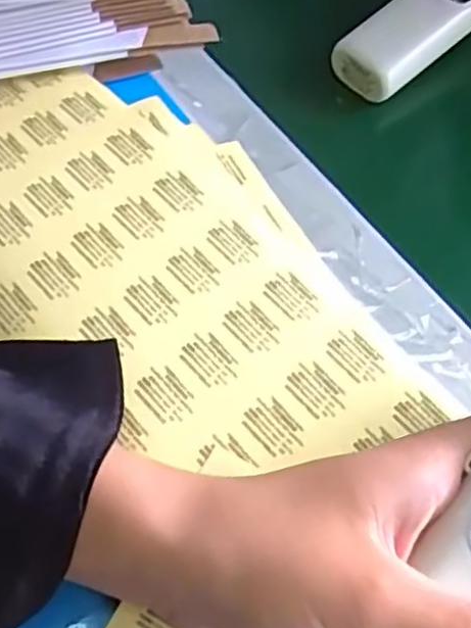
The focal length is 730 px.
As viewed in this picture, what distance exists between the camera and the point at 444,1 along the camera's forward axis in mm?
422

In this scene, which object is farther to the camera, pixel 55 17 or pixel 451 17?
pixel 451 17

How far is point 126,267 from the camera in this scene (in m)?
0.312

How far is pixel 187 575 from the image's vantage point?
20.2 cm

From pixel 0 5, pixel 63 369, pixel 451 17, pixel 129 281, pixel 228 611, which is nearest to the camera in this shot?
pixel 228 611

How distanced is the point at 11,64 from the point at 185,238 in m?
0.137

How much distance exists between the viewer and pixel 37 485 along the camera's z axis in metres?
0.210

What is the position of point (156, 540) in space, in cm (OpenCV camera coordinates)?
(-2.2, 6.4, 20.4)

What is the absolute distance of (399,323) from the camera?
1.105 ft

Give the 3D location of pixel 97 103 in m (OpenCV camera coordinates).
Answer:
(-0.069, -0.106, 0.367)

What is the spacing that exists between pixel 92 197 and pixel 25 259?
0.141 ft

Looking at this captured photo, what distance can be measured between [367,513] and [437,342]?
0.489 ft

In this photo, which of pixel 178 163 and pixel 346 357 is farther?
pixel 178 163

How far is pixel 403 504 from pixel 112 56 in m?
0.281

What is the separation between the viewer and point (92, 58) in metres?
0.379

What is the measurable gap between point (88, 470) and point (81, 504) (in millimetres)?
10

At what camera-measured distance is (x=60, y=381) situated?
0.263 metres

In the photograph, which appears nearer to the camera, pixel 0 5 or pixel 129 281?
pixel 129 281

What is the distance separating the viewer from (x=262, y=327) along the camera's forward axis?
30.1 cm

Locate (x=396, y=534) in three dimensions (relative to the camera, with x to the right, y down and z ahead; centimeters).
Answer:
(4.6, 6.3, 20.9)

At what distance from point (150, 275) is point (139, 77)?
0.474 feet

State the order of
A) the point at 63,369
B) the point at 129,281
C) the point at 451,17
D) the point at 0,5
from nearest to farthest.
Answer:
the point at 63,369 < the point at 129,281 < the point at 0,5 < the point at 451,17

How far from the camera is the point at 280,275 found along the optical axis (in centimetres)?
31.2
